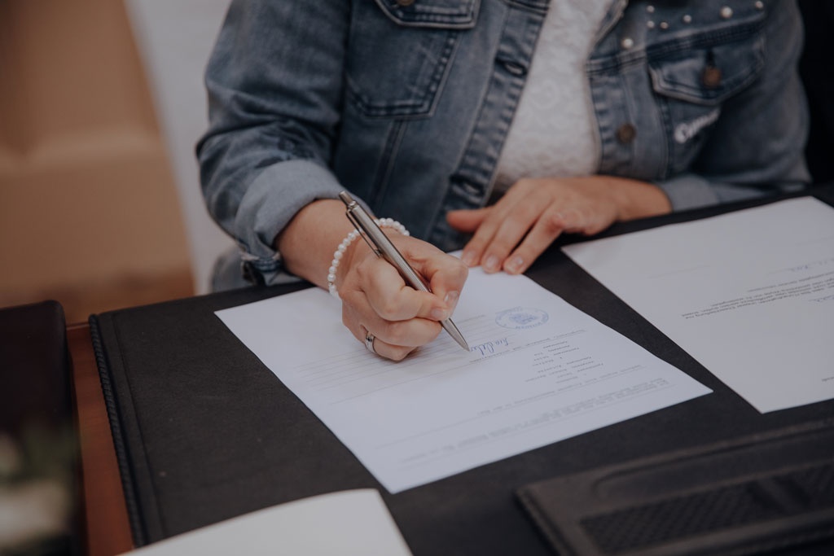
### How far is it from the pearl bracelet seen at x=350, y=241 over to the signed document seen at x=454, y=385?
15.4 centimeters

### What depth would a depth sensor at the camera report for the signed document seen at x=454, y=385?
70.2 centimeters

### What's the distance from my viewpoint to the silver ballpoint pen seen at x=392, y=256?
72.8 centimeters

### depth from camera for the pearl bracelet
79.7 centimeters

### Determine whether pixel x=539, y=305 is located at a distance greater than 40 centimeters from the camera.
yes

